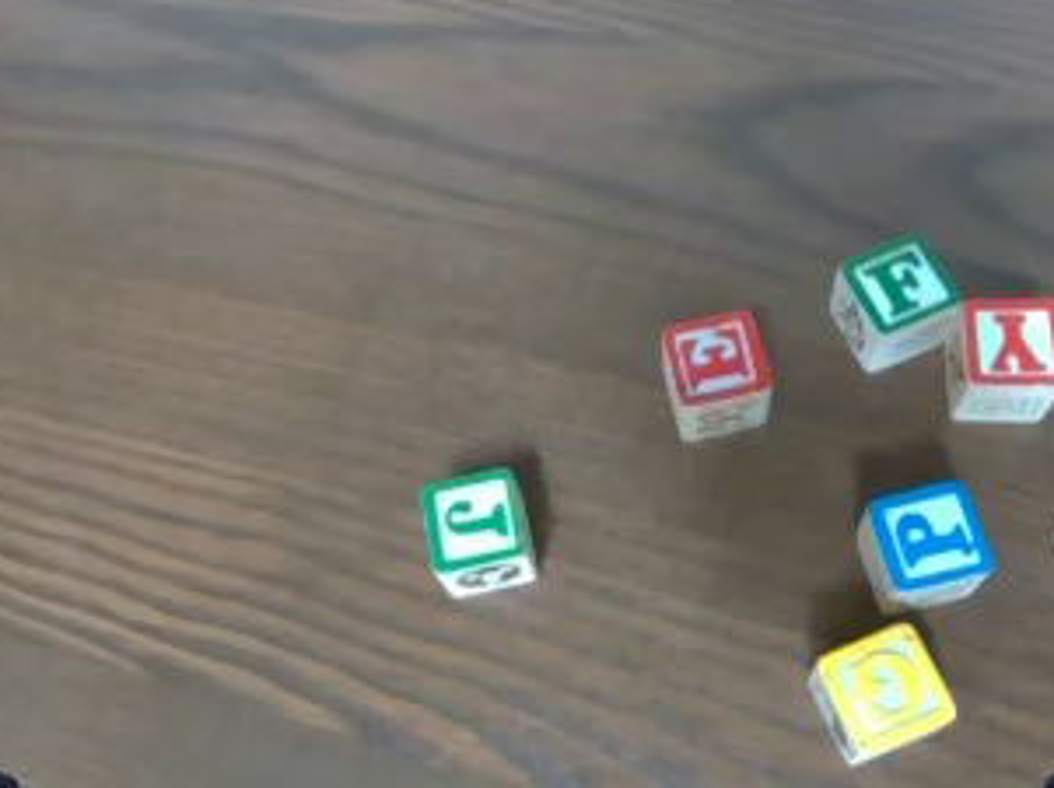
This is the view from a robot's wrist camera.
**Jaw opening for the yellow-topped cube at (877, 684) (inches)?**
Just about 1.3 inches.

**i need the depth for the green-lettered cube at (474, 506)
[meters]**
Roughly 0.361 meters from the viewpoint.

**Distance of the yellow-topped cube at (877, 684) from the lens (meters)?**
0.325 meters or so.

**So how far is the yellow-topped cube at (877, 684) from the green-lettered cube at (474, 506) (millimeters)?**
Roughly 131 millimeters.

